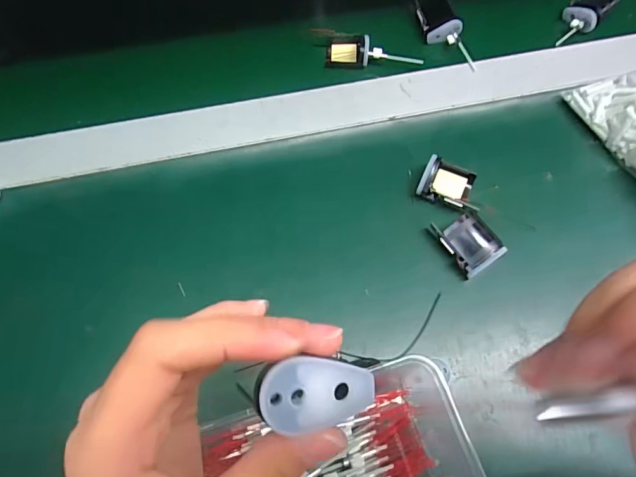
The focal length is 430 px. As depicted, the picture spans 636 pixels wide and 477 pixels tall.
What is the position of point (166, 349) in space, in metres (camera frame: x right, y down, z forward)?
(-0.041, 0.030, 0.116)

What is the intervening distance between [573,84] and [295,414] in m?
0.41

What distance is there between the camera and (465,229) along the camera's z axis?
328 mm

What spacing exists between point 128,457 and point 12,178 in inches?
13.33

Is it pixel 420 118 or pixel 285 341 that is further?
pixel 420 118

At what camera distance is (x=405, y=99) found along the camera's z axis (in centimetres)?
40.1

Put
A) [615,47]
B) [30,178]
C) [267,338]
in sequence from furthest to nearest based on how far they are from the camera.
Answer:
[615,47]
[30,178]
[267,338]

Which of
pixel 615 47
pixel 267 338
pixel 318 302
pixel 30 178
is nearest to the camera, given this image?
pixel 267 338

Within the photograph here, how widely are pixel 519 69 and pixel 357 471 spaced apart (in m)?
0.38

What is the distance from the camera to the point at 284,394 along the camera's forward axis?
125 mm

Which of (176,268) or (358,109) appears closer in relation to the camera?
(176,268)

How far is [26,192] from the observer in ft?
1.19

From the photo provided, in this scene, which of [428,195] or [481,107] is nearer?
[428,195]

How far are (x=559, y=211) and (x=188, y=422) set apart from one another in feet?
1.11

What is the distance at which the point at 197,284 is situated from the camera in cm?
33.5

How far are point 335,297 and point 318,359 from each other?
8.01 inches

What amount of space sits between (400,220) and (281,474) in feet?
0.81

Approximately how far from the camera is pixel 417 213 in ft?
1.15

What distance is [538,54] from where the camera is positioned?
0.42 meters

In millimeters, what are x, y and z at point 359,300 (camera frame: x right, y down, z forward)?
(31, 48, 329)

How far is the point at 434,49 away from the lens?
1.415 feet

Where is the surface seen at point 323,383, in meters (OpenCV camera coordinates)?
(0.002, 0.044, 0.129)

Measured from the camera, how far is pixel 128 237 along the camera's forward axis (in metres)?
0.35
